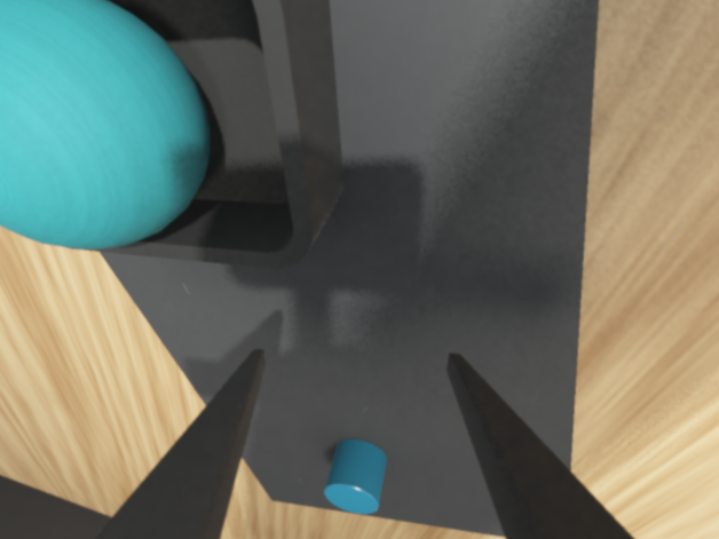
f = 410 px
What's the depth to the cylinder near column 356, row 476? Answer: 22.3 cm.
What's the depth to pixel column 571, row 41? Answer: 10.7 cm.
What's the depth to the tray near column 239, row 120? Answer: 13.5 cm.
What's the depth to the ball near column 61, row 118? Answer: 8.2 cm.
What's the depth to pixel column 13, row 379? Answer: 30.8 cm.
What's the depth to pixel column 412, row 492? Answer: 26.3 cm.
